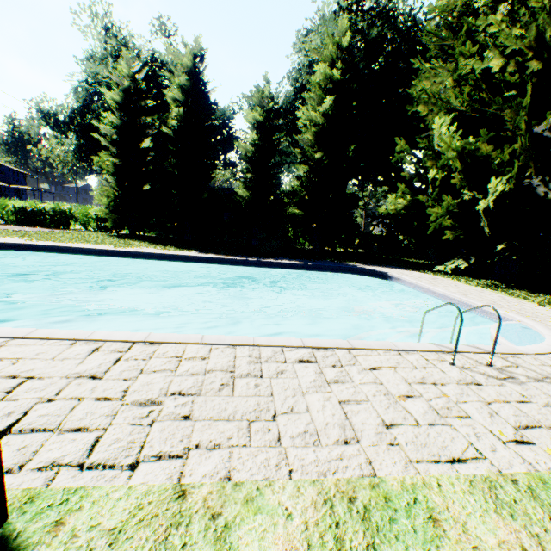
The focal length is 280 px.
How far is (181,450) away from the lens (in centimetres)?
235

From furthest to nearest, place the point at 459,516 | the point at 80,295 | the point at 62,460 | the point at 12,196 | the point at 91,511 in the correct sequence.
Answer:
the point at 12,196 → the point at 80,295 → the point at 62,460 → the point at 459,516 → the point at 91,511

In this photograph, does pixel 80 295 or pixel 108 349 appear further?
pixel 80 295

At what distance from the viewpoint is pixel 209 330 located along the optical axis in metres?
10.9

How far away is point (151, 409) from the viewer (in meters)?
2.81

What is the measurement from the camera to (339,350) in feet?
15.0

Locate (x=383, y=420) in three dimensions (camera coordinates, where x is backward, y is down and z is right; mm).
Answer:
(-2957, 1557, 1160)

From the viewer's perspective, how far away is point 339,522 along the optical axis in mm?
1896

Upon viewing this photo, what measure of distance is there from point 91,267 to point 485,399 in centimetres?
1540

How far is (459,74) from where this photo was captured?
47.6 feet

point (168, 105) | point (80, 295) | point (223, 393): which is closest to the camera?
point (223, 393)

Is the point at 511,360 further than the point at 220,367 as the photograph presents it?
Yes

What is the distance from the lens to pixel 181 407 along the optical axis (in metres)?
2.87

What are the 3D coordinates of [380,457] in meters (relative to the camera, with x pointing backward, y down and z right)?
(-2.46, 1.63, 0.94)

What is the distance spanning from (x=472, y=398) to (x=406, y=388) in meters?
0.81

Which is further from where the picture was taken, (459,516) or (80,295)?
(80,295)

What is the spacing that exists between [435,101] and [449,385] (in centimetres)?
1906

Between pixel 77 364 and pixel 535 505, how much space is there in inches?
188

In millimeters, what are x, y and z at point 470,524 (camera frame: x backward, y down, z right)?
(-1960, 1773, 1387)

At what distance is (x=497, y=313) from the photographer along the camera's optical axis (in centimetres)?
441

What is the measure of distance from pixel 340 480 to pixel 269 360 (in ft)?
6.45

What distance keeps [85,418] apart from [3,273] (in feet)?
48.9

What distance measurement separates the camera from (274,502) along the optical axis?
1.99m
